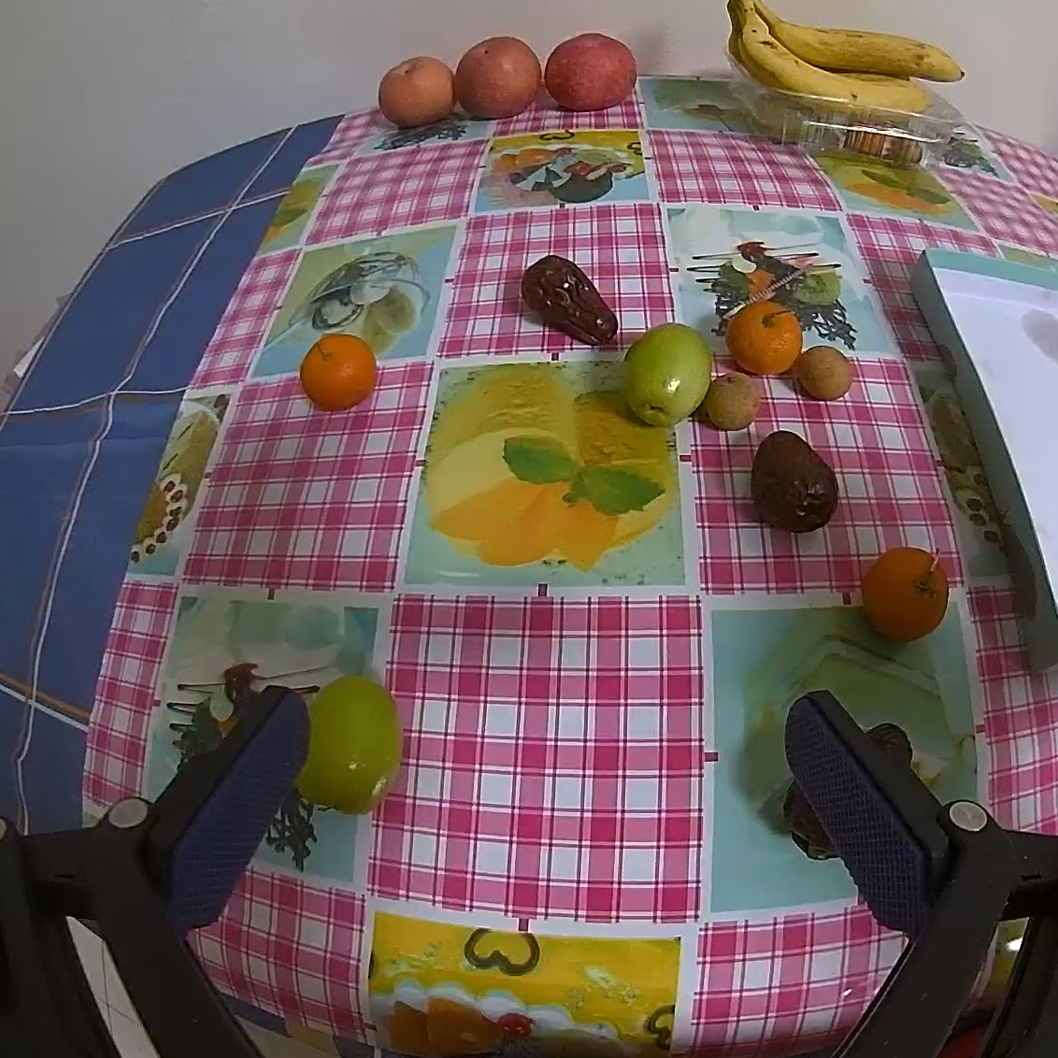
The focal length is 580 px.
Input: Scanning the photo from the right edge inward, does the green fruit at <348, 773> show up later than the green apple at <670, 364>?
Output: yes
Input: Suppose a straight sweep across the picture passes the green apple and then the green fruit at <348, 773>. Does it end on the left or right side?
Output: left
